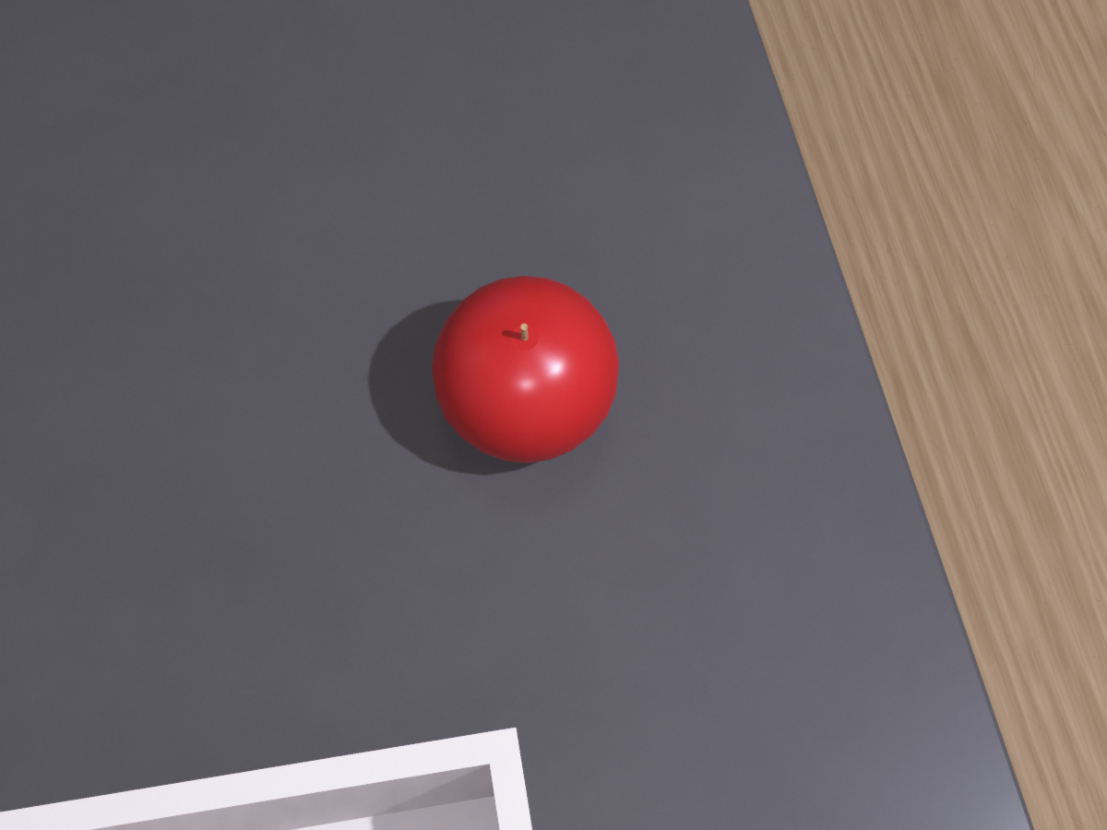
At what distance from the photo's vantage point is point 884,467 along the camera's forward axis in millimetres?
724

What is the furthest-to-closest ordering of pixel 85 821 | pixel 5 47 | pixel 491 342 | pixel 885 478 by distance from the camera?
pixel 5 47 > pixel 885 478 > pixel 491 342 > pixel 85 821

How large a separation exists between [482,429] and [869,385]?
0.520ft

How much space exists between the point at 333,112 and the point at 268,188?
0.042 meters

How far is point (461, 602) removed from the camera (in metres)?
0.706

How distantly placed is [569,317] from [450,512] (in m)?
0.093

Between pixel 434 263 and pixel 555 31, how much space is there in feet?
0.379

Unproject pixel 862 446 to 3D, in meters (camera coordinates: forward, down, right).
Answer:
(0.727, 0.012, 0.118)

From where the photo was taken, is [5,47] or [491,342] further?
[5,47]

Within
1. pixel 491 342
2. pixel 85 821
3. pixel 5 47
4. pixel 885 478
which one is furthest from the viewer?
pixel 5 47

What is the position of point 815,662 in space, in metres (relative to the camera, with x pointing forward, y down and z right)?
(0.699, 0.091, 0.097)

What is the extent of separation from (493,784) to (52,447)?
0.234 metres

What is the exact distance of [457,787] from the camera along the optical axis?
2.119ft

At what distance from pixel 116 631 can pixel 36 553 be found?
0.044 meters

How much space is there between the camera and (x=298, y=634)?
2.303 ft

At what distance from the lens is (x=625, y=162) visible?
767mm

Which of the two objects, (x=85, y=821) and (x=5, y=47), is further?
(x=5, y=47)

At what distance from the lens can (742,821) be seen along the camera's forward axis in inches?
26.75

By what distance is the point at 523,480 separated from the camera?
722 mm

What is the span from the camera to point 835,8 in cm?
159.7

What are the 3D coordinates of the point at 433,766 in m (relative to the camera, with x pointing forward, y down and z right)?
(0.611, 0.113, -0.039)

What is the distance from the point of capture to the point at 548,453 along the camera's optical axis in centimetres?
69.0
